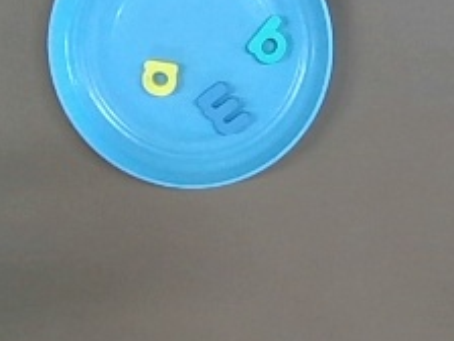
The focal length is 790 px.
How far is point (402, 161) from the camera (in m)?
0.583
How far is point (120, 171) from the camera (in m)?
0.583
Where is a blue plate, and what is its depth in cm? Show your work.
Position in the image: (191, 25)
Endpoints: (49, 45), (331, 45)
Apparent size = 331 - 49 = 282 px
Actual size ≈ 19.6 cm
Depth = focal length × actual size / apparent size = 790 × 19.6 / 282 = 54.9 cm
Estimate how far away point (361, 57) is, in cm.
57.0
